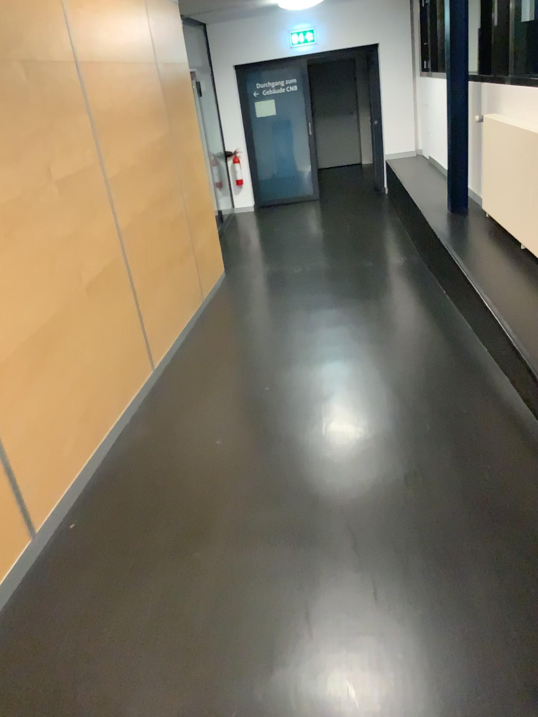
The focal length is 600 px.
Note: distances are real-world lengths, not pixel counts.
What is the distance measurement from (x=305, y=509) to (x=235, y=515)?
0.28 m

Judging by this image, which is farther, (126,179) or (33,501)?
(126,179)

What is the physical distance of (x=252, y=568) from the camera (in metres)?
2.03

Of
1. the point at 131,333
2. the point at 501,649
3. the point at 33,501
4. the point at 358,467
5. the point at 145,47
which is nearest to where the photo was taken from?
the point at 501,649

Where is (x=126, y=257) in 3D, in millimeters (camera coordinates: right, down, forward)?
(-828, -544, 3488)

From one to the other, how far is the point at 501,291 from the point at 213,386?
1.82m

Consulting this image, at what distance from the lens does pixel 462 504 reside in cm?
220

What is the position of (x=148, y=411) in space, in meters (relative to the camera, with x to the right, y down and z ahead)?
(-0.67, 0.34, 3.34)

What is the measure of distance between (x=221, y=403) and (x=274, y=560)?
1382mm

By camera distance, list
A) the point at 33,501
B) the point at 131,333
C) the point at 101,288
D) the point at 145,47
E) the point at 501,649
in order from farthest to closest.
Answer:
the point at 145,47 → the point at 131,333 → the point at 101,288 → the point at 33,501 → the point at 501,649

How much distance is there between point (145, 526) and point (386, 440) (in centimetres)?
113

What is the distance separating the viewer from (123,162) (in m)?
3.54

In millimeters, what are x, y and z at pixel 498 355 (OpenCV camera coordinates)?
(1217, 26, 3141)

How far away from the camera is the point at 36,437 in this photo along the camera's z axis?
90.9 inches

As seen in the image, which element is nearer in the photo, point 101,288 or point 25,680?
point 25,680

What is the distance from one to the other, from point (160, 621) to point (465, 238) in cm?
383

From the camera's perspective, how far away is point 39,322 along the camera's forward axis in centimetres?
240

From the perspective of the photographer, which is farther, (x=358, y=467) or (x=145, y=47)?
(x=145, y=47)

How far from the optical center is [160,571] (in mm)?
2076

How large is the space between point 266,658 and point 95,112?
2.76 m

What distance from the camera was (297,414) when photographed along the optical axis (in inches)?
121

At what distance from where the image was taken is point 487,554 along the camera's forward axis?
1.94m

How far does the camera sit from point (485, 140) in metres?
4.54
